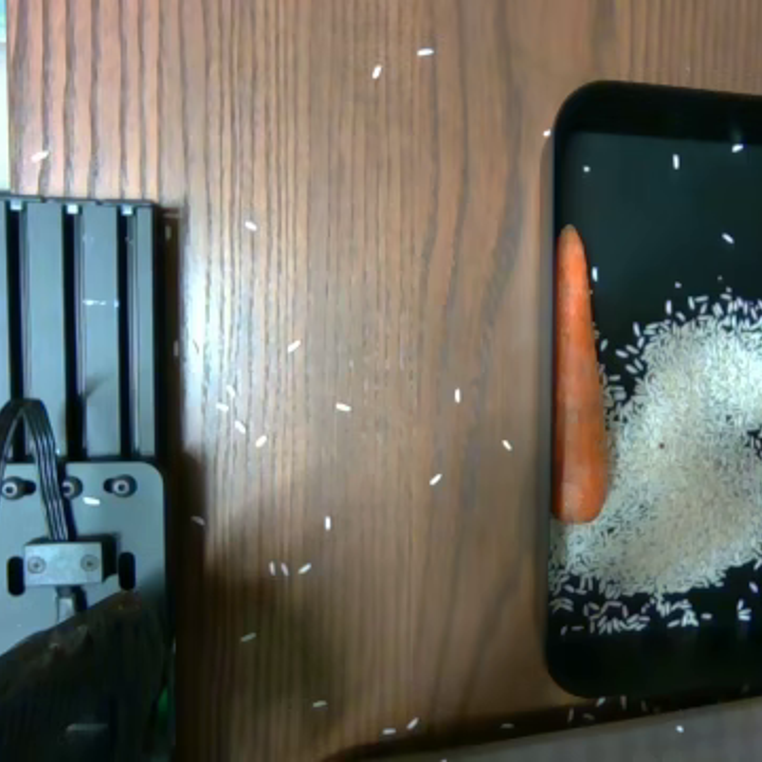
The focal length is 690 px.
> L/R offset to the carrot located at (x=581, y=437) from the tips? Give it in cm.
4.3 right
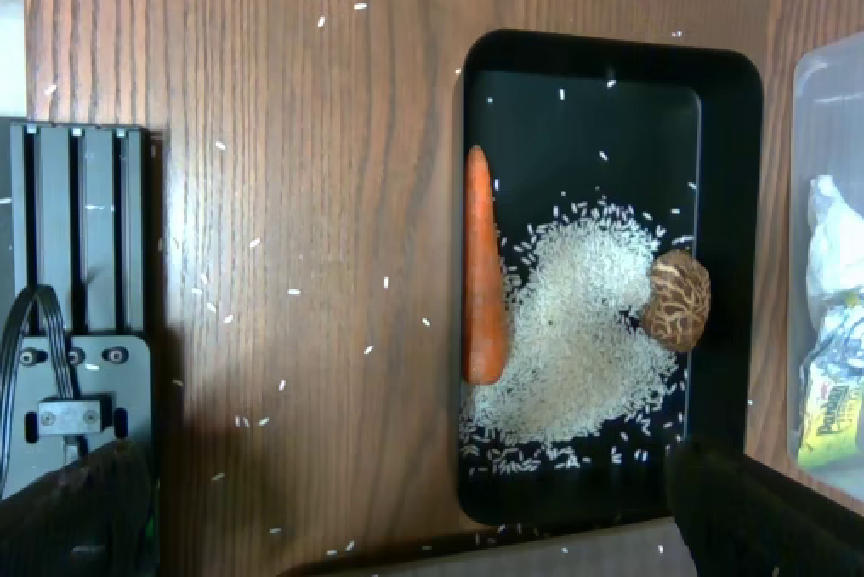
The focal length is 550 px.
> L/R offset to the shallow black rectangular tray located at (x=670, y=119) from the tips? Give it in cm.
16.7 right
